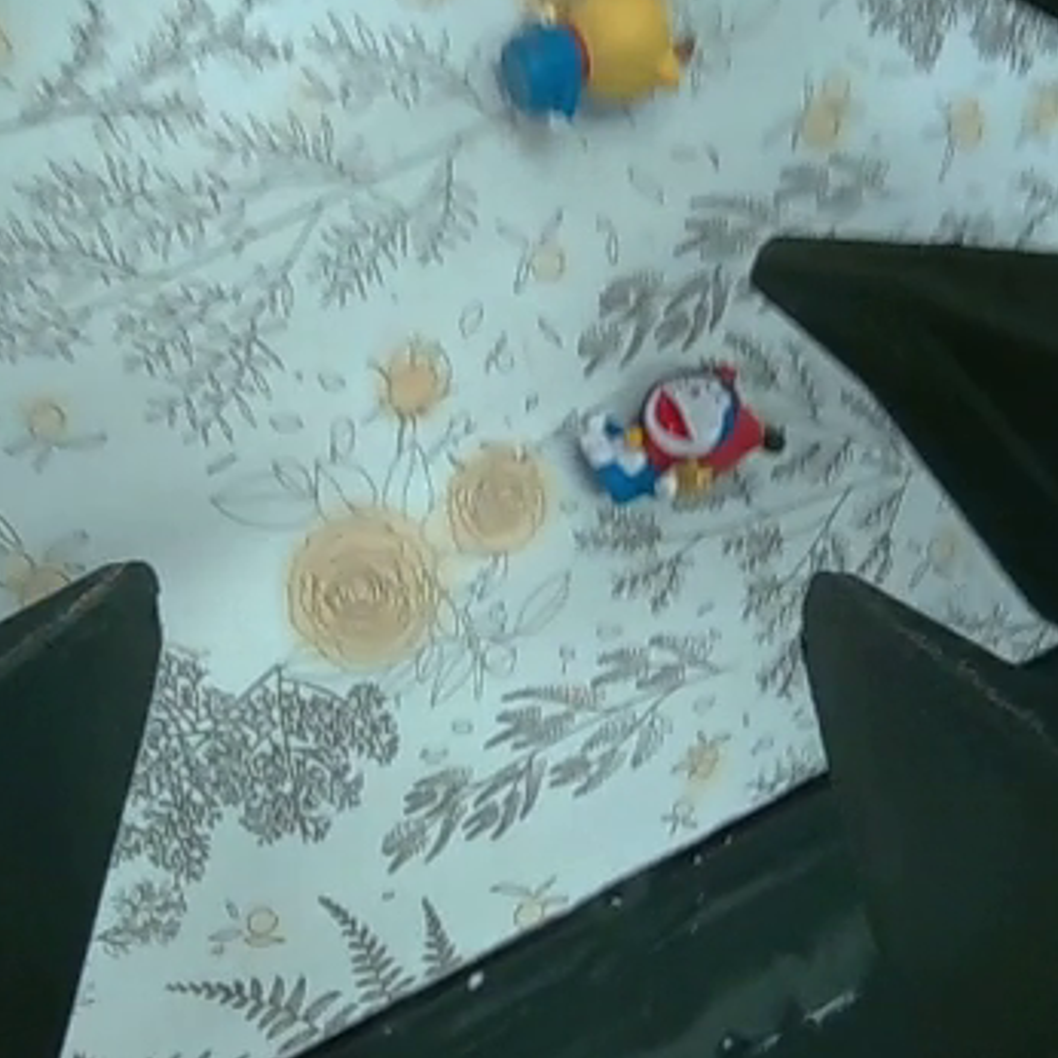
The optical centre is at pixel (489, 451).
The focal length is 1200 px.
Locate the blue hat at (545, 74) in 3D relative to the camera. Output x, y, z in centimetres, where the axes are x right, y down, z forward.
(1.4, -9.1, 28.9)
